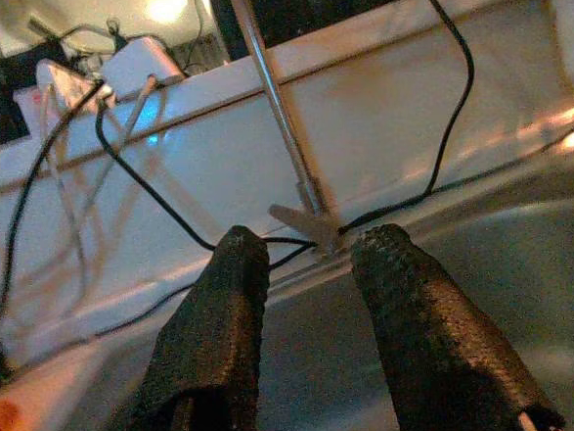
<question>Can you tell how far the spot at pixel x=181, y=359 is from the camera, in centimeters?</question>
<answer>~6.2 cm.</answer>
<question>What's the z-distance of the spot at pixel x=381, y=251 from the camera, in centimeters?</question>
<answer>~8.9 cm.</answer>
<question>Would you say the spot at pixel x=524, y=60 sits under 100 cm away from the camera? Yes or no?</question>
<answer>Yes.</answer>
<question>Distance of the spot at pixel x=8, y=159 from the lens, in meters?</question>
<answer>~0.407 m.</answer>
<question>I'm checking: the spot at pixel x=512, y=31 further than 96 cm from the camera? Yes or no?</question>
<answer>No.</answer>
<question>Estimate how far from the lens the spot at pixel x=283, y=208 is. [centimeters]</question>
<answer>~39.6 cm.</answer>
